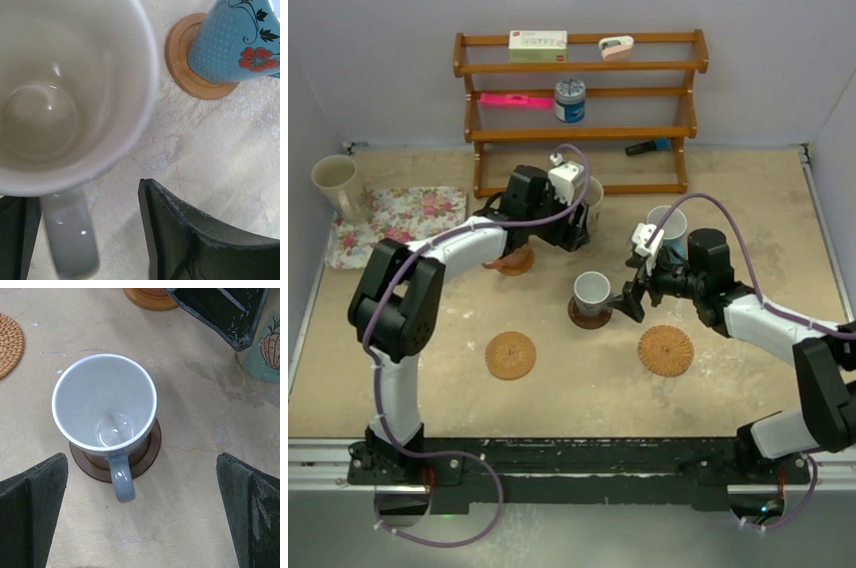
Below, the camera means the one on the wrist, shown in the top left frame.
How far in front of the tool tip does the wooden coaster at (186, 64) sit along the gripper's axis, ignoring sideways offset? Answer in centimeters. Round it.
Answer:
14 cm
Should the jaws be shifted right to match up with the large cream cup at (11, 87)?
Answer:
No
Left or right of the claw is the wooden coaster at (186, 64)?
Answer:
Right
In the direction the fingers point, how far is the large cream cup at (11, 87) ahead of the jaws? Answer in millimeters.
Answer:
76 mm
